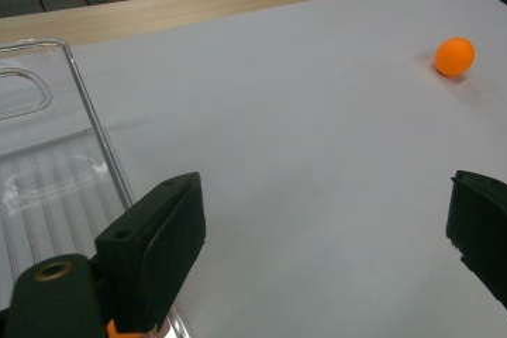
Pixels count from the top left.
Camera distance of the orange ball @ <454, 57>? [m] 0.32 metres.
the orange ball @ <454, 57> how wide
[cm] 4 centimetres.
